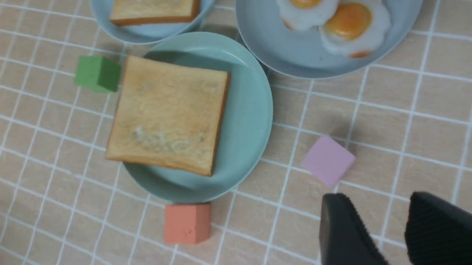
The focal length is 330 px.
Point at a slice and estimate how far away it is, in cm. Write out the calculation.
Location: (172, 98)
Opposite edges: (117, 106), (219, 124)
Apparent size = sqrt((219 - 117)^2 + (124 - 106)^2) = 104 px
Physical size: about 11.5 cm
Distance = focal length * physical size / apparent size = 330 * 11.5 / 104 = 36.5 cm
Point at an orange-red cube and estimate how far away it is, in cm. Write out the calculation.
Location: (187, 225)
Opposite edges: (165, 223), (210, 223)
Apparent size = 210 - 165 = 45 px
Physical size: about 4.6 cm
Distance = focal length * physical size / apparent size = 330 * 4.6 / 45 = 33.7 cm
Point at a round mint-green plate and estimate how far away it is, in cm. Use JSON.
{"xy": [204, 50], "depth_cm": 38.7}
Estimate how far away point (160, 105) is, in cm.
36.2
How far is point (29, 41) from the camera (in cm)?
47.7
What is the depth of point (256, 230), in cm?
33.8
